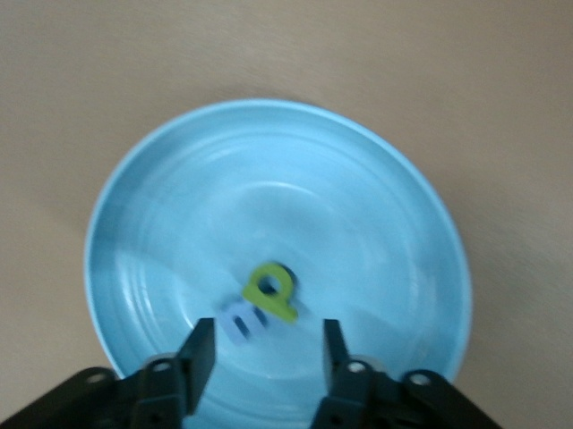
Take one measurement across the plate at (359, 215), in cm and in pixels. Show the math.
Real span: about 19.6 cm
Edges: (93, 320), (444, 206)
Span in the image = sqrt((444 - 93)^2 + (320 - 206)^2) = 369 px
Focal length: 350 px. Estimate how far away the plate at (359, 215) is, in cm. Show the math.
Depth = focal length * real span / span in the image = 350 * 19.6 / 369 = 18.6 cm
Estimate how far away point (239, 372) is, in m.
0.209
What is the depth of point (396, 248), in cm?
17.4
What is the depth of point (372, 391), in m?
0.105
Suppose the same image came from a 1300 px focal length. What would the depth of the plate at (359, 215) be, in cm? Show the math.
Depth = focal length * real span / span in the image = 1300 * 19.6 / 369 = 69.1 cm
